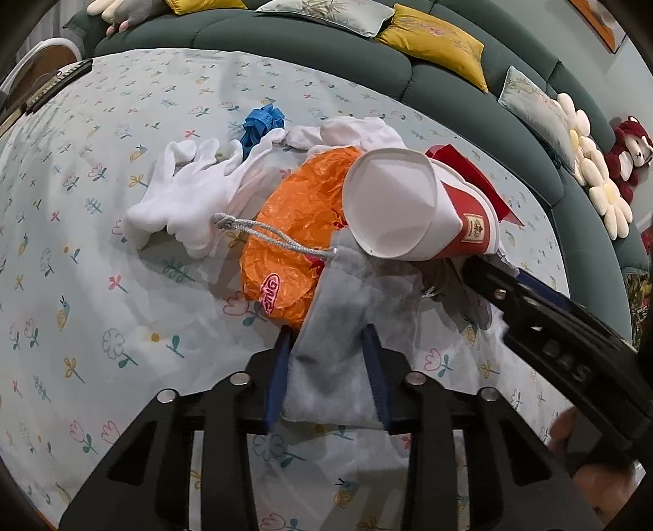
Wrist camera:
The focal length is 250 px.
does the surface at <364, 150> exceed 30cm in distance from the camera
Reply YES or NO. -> NO
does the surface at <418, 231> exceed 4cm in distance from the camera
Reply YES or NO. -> YES
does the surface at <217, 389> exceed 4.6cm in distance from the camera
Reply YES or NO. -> YES
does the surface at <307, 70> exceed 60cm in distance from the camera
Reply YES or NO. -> NO
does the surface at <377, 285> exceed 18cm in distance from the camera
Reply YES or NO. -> NO
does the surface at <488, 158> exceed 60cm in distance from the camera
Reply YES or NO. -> NO
